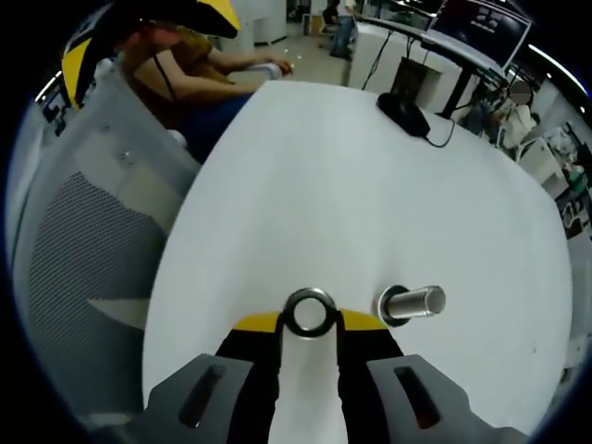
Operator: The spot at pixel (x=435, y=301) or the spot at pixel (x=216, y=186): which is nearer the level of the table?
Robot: spot at pixel (x=216, y=186)
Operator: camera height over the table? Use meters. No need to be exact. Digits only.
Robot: 0.17
